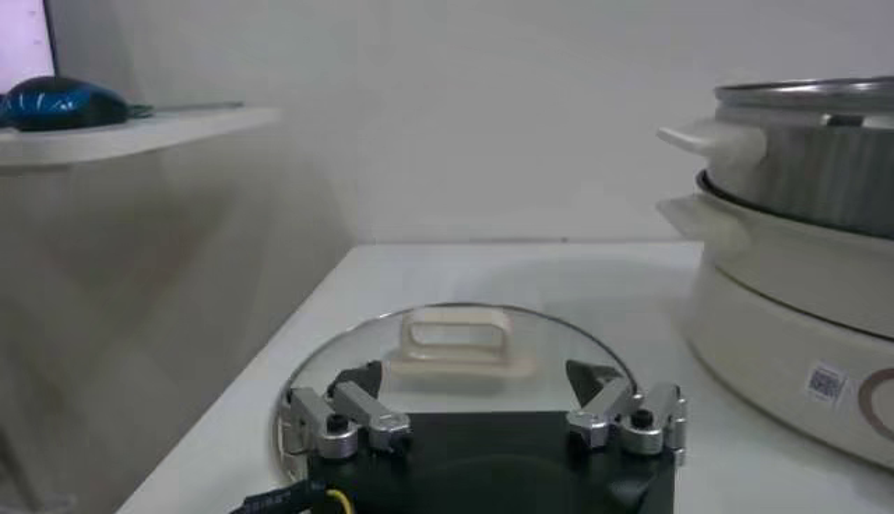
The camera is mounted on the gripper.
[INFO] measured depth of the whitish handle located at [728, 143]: 29 centimeters.
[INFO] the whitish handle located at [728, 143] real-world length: 7 centimeters.
